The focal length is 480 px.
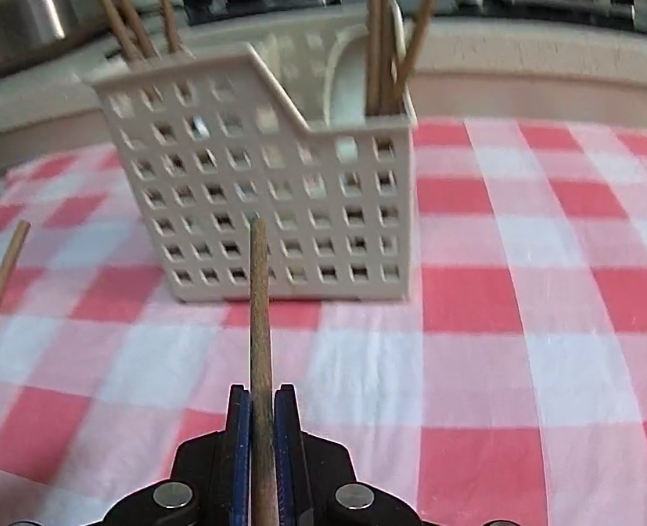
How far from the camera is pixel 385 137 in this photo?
0.21m

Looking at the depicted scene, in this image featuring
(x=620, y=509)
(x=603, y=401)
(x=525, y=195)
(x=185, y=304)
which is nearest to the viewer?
(x=620, y=509)

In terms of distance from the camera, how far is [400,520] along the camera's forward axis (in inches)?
2.90

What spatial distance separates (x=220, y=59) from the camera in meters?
0.19

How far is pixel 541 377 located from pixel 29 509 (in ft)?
0.85

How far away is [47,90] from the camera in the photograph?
0.49m

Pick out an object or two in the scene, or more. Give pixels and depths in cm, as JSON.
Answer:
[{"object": "basket", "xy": [262, 204], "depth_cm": 23.7}]

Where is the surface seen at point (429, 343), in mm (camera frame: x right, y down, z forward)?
(56, 41, 245)

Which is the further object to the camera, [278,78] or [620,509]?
[278,78]

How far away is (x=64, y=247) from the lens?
36.5 cm

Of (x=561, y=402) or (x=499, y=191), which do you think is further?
(x=499, y=191)

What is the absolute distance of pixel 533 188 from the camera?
1.178ft

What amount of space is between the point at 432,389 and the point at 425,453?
1.40 inches

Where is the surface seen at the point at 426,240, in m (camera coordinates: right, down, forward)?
(0.069, -0.015, 0.316)

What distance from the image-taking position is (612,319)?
242mm

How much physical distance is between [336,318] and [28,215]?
35.9 centimetres

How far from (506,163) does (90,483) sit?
38.5 cm

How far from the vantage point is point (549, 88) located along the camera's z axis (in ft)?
1.44
